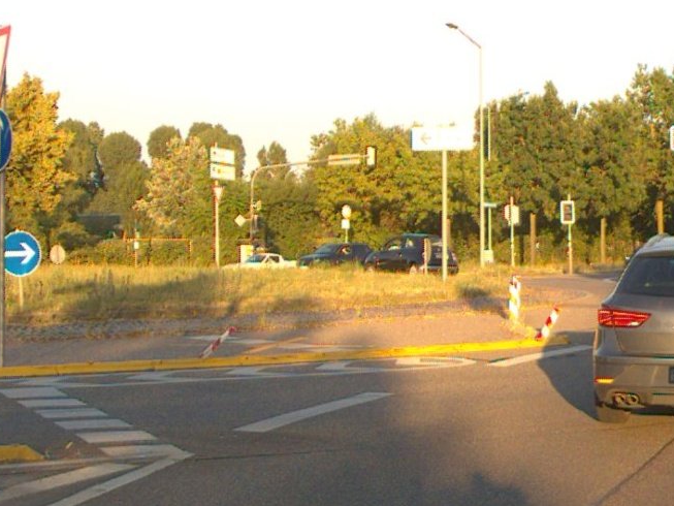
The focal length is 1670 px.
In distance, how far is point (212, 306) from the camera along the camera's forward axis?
24528 millimetres

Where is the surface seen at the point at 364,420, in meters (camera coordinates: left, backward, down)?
(-0.22, -12.61, 1.21)

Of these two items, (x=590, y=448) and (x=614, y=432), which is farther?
(x=614, y=432)

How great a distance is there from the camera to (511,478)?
1000 cm

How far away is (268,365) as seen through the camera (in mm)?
17064

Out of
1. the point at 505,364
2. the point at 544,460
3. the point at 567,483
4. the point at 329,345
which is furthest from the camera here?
the point at 329,345

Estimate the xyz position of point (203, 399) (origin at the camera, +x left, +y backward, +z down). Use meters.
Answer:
(1.10, -14.07, 1.16)

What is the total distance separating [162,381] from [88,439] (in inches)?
155

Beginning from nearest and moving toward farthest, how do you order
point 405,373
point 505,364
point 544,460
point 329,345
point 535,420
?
point 544,460 < point 535,420 < point 405,373 < point 505,364 < point 329,345

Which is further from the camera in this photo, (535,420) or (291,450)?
(535,420)

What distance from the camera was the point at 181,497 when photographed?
9.30m

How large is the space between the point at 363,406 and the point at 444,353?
491cm

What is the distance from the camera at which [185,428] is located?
479 inches

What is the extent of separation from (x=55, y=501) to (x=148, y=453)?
1.75 metres

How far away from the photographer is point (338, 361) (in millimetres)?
17631

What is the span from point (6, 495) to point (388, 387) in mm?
6195

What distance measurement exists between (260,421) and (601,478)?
322cm

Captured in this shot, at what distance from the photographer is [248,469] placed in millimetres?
10255

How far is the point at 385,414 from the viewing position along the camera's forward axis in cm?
1301

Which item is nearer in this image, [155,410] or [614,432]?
[614,432]

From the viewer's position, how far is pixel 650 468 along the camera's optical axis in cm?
1059

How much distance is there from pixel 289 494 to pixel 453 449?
2.14 m

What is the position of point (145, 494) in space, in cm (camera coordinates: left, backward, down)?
(107, -949, 128)
